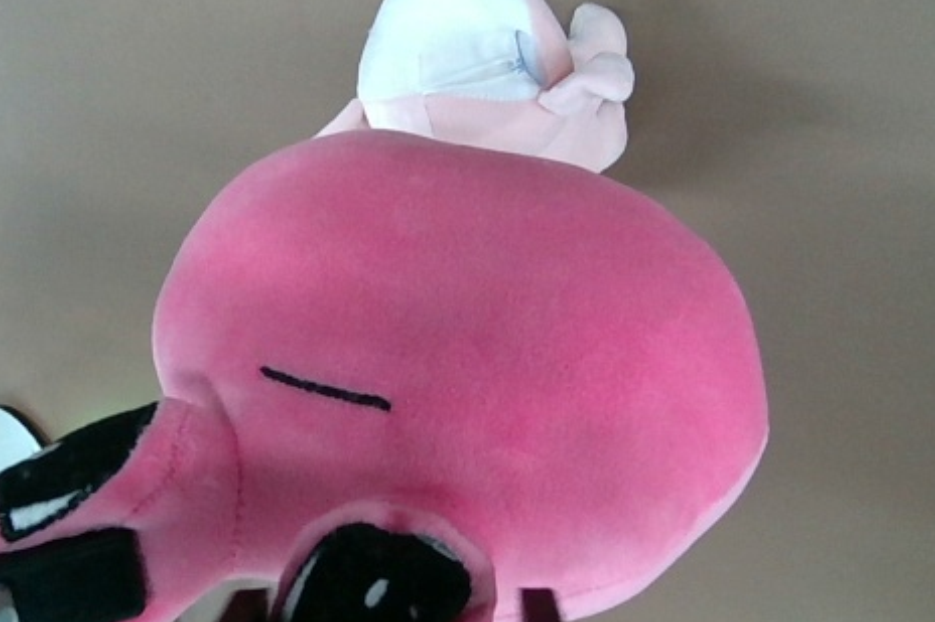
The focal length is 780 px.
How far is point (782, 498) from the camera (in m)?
0.525
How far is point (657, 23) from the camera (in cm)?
44.8
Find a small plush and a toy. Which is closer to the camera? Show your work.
Small plush: pixel (472, 65), depth: about 33.7 cm
Toy: pixel (460, 373), depth: about 17.5 cm
Depths: 17.5 < 33.7
Closer to the camera: toy
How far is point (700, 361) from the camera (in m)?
0.184
